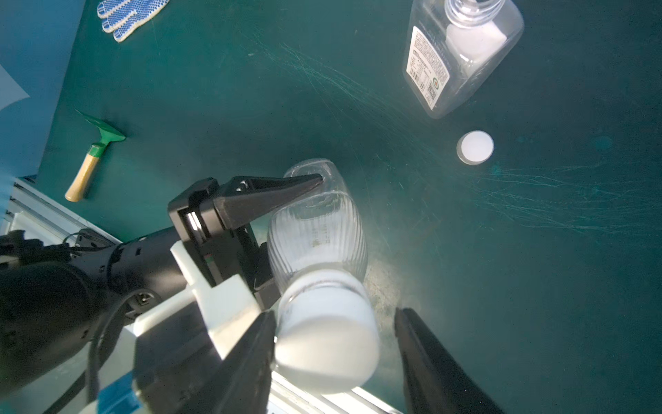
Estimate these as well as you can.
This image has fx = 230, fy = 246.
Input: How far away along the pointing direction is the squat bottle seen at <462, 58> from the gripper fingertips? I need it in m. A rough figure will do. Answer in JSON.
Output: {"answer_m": 0.15}
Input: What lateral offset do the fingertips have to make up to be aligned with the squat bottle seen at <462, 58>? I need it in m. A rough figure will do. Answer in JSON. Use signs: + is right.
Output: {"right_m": 0.10}
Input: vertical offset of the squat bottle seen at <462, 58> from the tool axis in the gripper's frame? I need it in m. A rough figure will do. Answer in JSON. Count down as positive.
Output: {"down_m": -0.10}
